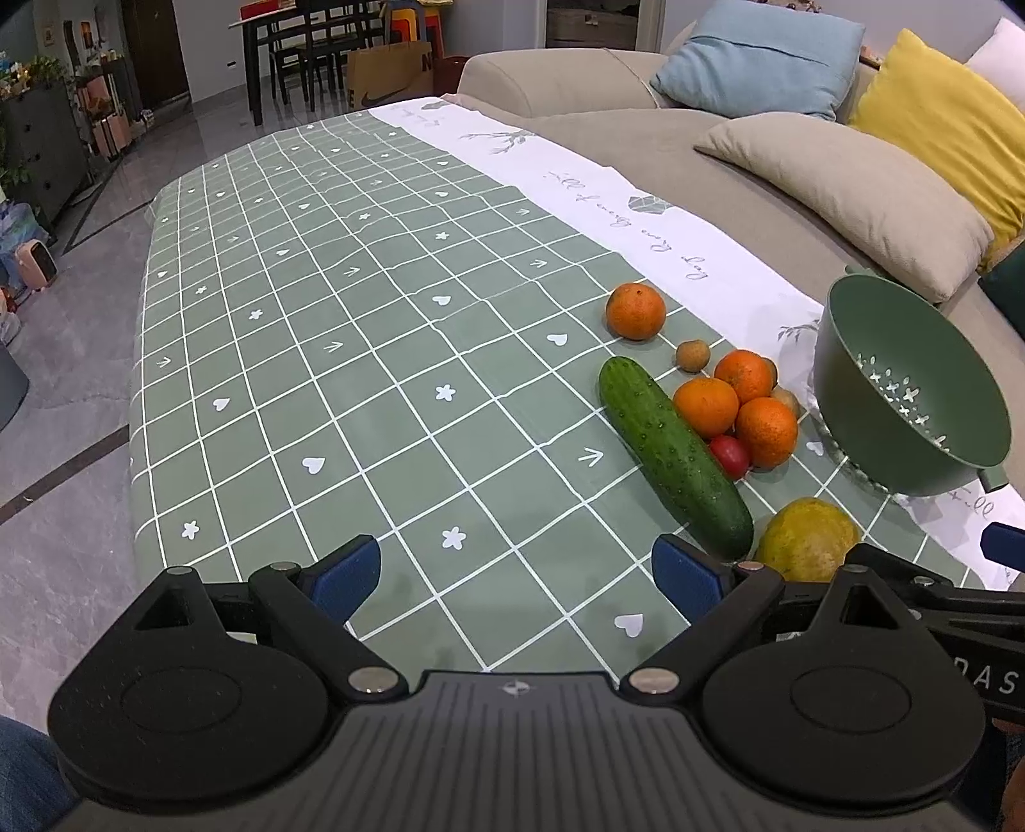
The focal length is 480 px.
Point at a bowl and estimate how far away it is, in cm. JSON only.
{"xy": [913, 406], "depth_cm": 33.0}
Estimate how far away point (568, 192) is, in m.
0.53
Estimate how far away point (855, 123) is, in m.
0.65
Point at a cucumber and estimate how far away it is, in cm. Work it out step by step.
Position in the image: (678, 463)
Endpoints: (648, 478), (702, 440)
Size in pixels = √((702 − 648)² + (478 − 440)²) = 66 px
Real size ≈ 3.9 cm
Depth = focal length × real size ÷ size in pixels = 480 × 3.9 ÷ 66 = 28.4 cm
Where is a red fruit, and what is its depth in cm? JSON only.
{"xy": [728, 448], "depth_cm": 27.7}
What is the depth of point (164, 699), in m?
0.04
